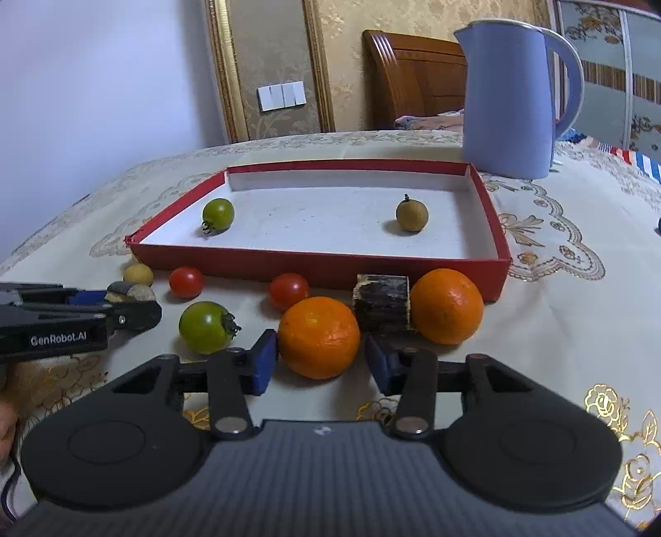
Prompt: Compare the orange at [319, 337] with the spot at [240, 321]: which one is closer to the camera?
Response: orange at [319, 337]

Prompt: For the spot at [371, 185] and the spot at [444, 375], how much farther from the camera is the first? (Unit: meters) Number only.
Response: 0.267

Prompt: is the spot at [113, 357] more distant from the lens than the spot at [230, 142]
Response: Nope

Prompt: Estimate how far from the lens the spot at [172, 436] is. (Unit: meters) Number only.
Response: 0.049

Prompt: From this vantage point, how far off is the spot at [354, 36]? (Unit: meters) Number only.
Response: 1.043

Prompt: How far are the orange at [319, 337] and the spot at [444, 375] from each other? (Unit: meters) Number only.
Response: 0.057

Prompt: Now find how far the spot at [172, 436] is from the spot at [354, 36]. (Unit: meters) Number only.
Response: 1.412

